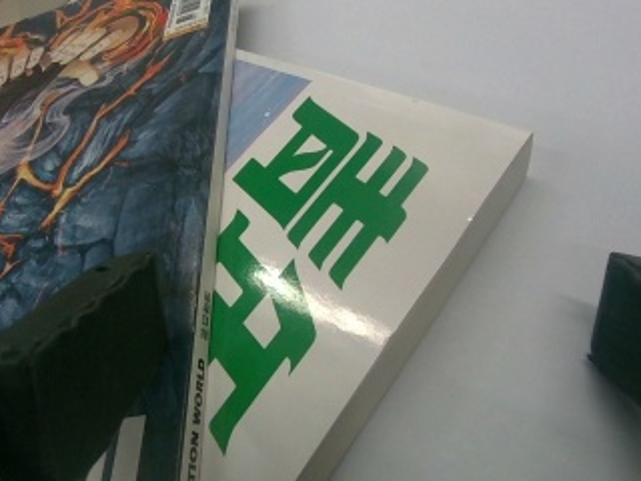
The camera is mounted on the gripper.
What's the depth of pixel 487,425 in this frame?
Approximately 9.2 cm

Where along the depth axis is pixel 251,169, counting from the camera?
Approximately 13.1 cm

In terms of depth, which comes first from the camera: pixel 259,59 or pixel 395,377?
Pixel 395,377

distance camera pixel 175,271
Approximately 10.8 cm

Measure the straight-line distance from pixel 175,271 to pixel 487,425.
Approximately 8.0 cm

